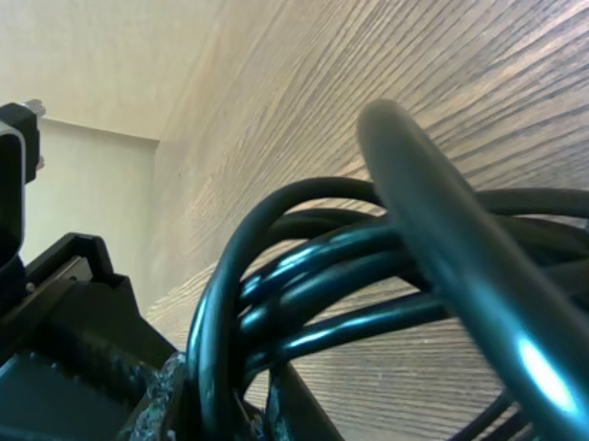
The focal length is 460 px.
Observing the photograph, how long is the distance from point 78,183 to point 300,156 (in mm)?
773

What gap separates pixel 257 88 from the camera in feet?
1.619

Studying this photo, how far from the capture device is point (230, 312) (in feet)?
0.293

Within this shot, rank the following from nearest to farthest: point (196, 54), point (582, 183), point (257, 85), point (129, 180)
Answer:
point (582, 183), point (257, 85), point (196, 54), point (129, 180)

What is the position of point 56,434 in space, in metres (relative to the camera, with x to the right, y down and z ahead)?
(-0.053, 0.047, 0.097)

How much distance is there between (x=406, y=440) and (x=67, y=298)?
0.190 m

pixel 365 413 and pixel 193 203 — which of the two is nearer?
pixel 365 413

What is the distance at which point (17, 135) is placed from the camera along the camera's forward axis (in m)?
0.095

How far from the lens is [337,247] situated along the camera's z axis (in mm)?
87

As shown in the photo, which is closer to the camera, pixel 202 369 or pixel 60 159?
pixel 202 369

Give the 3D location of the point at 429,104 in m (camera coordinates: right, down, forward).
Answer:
(0.071, -0.062, 0.254)

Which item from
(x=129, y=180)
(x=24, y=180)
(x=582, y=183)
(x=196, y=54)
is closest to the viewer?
(x=24, y=180)

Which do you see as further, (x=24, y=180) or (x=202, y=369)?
(x=24, y=180)

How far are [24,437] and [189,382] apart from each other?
0.159 feet

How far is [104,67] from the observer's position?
78.0 centimetres

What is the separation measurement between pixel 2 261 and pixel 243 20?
1.707 ft

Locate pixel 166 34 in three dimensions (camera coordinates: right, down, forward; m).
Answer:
(-0.205, -0.299, 0.712)

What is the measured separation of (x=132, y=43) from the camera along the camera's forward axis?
0.729 m

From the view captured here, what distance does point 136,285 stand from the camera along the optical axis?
1002 mm

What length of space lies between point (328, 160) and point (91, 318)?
0.244 m

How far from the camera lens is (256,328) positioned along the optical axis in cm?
9.0

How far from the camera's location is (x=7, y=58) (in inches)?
29.50

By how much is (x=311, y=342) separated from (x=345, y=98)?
0.266 metres
